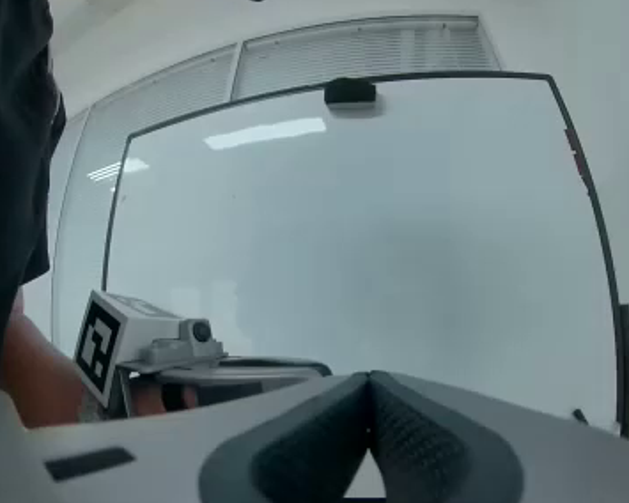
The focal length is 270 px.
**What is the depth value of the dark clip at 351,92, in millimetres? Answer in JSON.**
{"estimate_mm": 522}

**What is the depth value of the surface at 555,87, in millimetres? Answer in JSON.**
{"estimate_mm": 424}

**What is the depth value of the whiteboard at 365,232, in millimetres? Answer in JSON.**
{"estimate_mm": 494}

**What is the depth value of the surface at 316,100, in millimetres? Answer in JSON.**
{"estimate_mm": 578}

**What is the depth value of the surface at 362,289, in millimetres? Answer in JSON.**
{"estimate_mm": 478}

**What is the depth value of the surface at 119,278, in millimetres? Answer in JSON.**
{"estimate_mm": 649}

